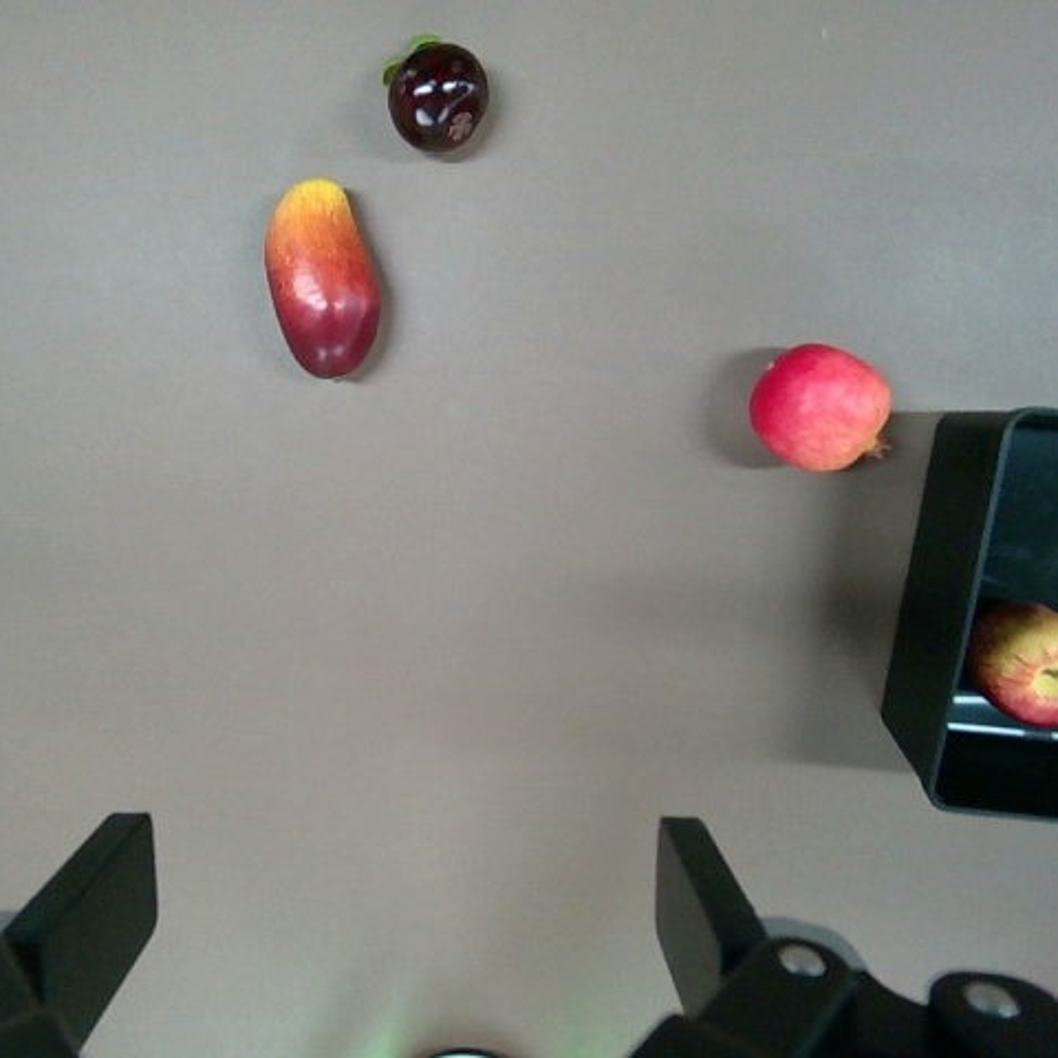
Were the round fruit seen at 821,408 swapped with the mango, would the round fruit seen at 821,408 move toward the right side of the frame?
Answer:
No
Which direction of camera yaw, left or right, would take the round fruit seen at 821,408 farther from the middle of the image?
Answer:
Left
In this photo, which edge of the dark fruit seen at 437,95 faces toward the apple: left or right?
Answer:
Right
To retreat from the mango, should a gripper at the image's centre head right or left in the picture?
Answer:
Right
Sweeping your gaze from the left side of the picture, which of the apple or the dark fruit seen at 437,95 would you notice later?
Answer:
The apple
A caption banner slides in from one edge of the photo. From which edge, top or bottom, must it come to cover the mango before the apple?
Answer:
Top
